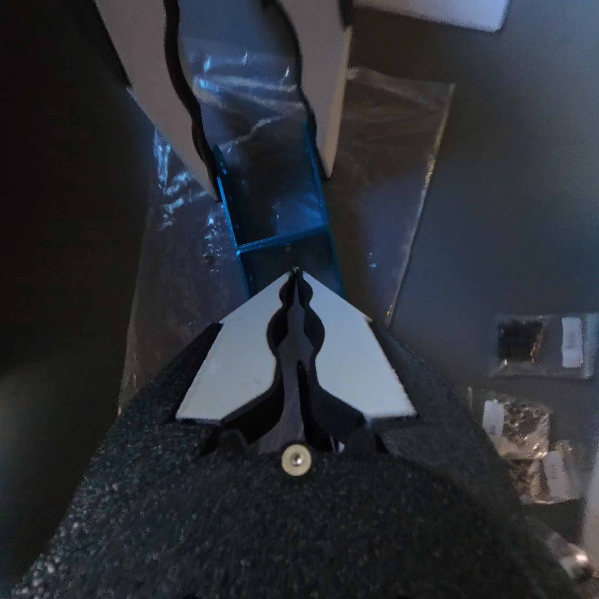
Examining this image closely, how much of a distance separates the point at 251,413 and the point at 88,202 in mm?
200

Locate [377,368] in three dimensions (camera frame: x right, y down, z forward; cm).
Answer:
(2.4, 2.1, 7.6)

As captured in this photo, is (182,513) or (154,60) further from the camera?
(154,60)

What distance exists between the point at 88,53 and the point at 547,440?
15.38 inches

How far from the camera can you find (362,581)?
0.038m

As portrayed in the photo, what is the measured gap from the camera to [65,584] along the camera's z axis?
0.123 ft

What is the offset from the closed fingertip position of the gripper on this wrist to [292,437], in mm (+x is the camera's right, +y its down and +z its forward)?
(-4, 113, 26)

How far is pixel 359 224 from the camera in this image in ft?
0.533

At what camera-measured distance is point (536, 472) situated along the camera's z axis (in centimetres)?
16.3

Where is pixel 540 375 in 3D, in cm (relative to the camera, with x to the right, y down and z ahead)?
(15.3, 4.8, 16.0)

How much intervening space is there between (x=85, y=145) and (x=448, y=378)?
0.291 meters

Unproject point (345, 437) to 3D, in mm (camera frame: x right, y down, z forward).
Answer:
(13, 39, 71)

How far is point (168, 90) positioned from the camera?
11.0 centimetres

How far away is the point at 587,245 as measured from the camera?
0.152 metres

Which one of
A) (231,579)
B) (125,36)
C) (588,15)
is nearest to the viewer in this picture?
(231,579)

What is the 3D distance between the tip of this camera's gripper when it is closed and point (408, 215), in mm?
80

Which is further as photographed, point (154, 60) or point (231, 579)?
point (154, 60)

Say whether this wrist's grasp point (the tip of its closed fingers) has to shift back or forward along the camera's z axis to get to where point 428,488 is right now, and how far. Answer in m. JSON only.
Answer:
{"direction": "back", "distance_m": 0.105}

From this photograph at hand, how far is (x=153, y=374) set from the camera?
7.24 inches

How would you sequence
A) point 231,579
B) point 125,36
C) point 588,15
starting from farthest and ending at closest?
point 588,15 > point 125,36 > point 231,579

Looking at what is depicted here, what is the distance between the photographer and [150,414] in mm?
64

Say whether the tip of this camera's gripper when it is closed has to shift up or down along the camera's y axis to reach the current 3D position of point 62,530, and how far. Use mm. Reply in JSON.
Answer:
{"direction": "down", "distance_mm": 57}

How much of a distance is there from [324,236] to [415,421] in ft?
0.409

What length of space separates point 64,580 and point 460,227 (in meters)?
0.201

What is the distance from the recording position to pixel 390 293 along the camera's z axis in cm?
16.5

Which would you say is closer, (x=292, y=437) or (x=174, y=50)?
(x=174, y=50)

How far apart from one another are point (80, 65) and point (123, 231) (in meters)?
0.111
